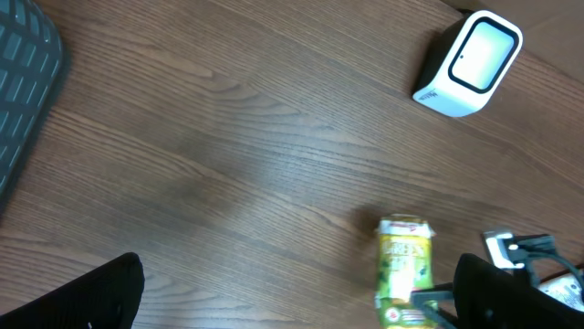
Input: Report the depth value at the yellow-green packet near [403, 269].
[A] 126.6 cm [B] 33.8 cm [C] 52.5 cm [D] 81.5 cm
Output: B
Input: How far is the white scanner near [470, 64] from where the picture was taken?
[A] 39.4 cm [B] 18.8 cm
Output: A
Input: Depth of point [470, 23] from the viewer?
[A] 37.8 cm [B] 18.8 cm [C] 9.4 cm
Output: A
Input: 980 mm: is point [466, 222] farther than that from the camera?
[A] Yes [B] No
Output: B
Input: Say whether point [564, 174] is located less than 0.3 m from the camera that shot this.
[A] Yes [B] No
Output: B
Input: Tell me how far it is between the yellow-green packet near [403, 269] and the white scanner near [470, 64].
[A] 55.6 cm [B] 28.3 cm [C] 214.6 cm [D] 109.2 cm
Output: B
